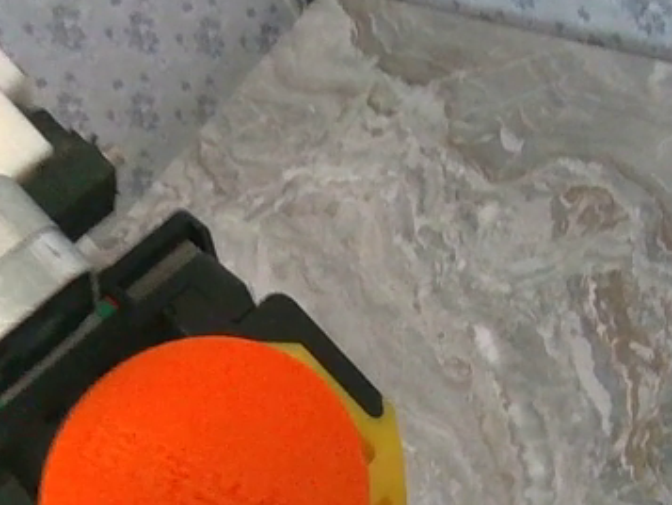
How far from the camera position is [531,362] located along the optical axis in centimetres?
50.4

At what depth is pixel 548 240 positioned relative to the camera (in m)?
0.551

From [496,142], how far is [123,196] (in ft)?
1.480

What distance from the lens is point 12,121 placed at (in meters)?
0.127

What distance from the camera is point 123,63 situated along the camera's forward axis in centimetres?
80.2

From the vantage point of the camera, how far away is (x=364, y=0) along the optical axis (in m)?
0.809

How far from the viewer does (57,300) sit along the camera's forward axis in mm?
116

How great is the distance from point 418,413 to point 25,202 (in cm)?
43.3

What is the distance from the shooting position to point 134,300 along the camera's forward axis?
0.176 m

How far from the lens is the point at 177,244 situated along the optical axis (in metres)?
0.190

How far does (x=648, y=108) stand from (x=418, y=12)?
0.875 ft

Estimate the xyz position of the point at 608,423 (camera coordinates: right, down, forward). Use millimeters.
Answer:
(164, 104, 462)

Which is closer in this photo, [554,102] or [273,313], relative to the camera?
[273,313]

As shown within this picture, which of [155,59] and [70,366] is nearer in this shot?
[70,366]

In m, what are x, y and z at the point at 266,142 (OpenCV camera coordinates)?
(-0.072, -0.111, 0.755)

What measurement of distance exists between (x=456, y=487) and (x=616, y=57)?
36.0 cm

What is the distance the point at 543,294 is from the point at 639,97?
6.87 inches

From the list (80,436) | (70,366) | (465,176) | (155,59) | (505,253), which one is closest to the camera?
(80,436)

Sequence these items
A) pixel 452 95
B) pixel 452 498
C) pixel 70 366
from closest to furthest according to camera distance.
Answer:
pixel 70 366, pixel 452 498, pixel 452 95

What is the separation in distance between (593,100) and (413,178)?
14.7 cm

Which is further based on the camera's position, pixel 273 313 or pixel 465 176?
pixel 465 176

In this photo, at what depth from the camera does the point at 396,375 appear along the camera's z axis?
542mm

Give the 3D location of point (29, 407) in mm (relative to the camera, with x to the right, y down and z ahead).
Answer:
(-71, 36, 160)
